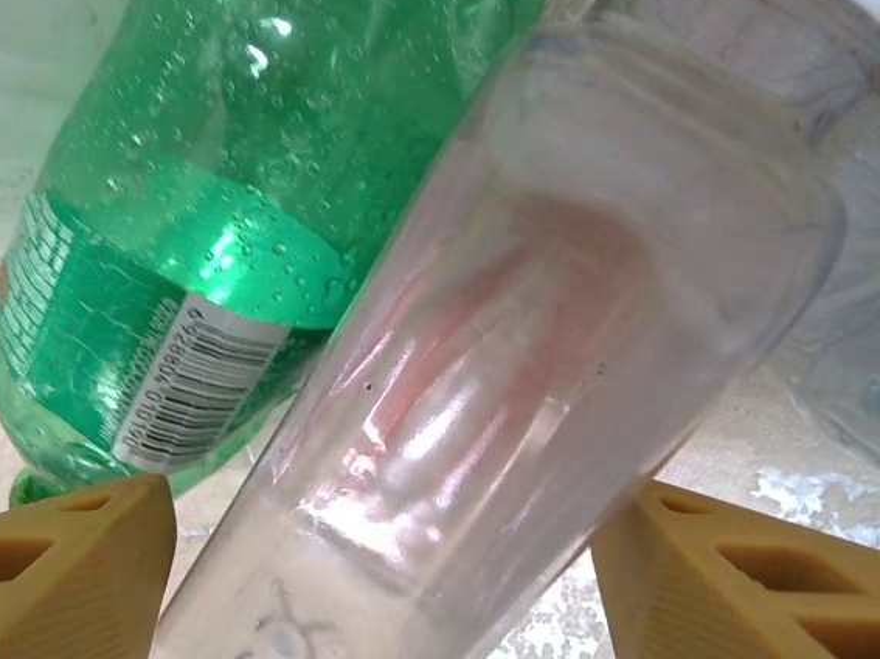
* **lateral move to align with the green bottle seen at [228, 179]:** Left 2.2 centimetres.
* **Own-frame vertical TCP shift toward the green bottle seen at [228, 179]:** Up.
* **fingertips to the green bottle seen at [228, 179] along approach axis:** 1.4 centimetres.
